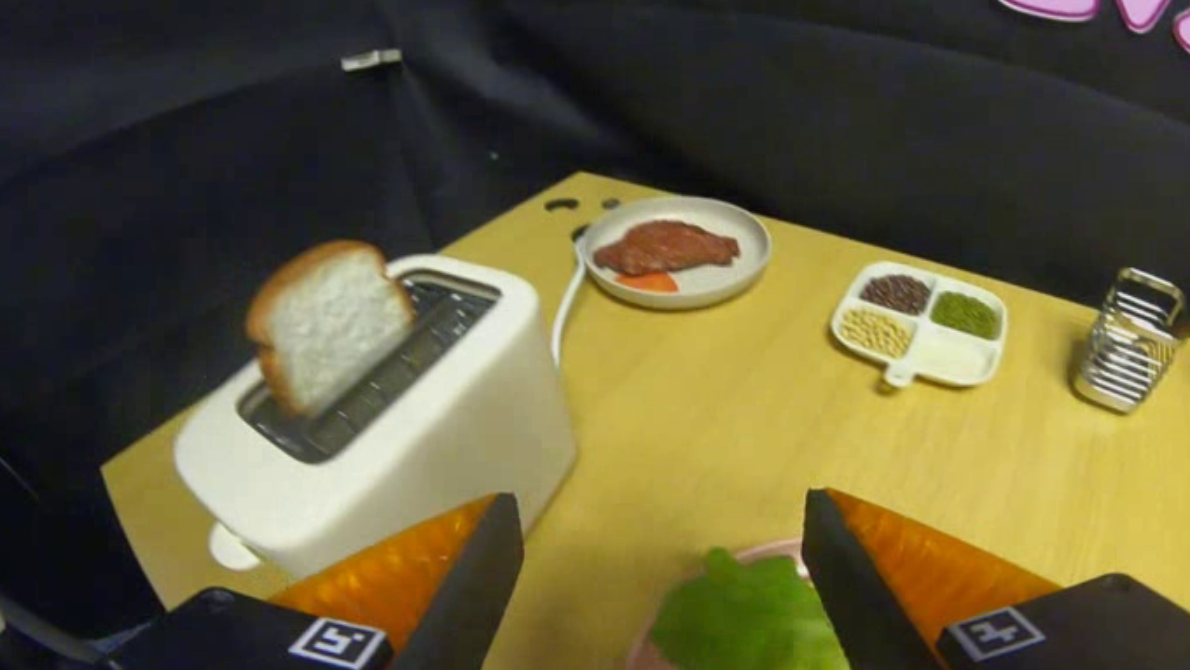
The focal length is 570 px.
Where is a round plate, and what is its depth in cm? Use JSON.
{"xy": [712, 284], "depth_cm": 58.5}
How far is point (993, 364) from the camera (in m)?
0.442
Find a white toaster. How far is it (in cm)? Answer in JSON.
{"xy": [448, 429], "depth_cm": 23.6}
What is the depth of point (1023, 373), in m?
0.447
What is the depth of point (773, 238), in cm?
69.0
